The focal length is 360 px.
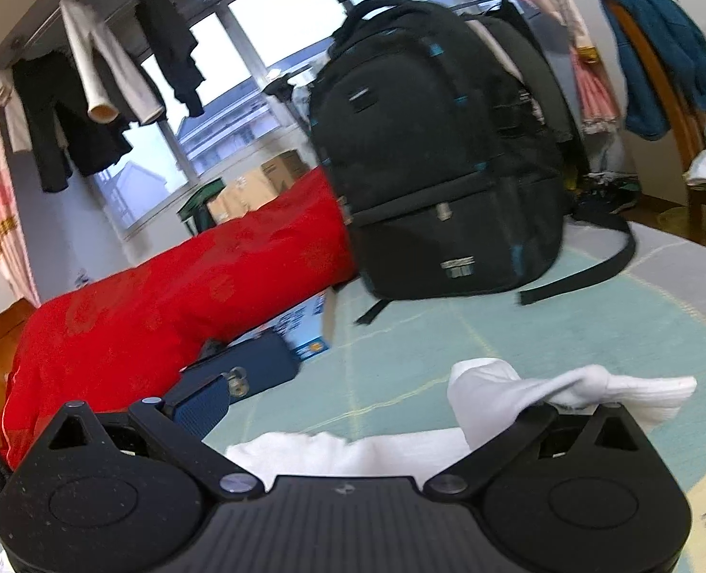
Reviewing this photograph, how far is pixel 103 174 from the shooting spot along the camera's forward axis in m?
2.267

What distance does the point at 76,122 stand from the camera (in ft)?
4.690

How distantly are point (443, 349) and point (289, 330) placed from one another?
10.88 inches

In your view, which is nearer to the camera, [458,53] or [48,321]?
[458,53]

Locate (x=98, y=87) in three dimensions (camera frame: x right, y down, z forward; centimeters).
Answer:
(-109.5, -88.4, 106.5)

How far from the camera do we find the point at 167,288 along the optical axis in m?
0.721

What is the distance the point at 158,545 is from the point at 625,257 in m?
0.456

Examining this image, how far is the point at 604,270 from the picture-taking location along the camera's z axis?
32.1cm

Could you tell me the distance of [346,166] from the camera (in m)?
0.508

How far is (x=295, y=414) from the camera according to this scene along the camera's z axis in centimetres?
40.4

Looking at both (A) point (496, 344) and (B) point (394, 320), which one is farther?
(B) point (394, 320)

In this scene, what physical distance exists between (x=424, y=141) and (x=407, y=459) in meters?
0.357

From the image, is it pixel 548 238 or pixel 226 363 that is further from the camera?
pixel 226 363

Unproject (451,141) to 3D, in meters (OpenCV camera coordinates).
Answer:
(0.119, -0.176, 0.393)

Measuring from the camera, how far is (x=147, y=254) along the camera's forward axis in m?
2.395

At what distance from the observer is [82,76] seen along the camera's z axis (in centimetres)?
102.2

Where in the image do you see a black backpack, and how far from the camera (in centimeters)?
[443, 160], 40.9 centimeters

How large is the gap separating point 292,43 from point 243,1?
54.4 cm
